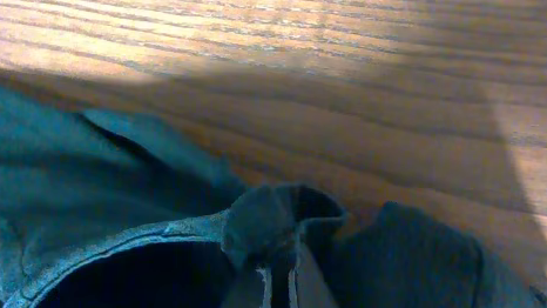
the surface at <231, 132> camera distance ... 7.9 inches
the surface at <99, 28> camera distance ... 8.4 inches
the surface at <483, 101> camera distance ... 6.8 inches
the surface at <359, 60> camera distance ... 7.2 inches
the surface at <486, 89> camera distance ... 6.7 inches
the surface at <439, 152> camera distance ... 7.0 inches
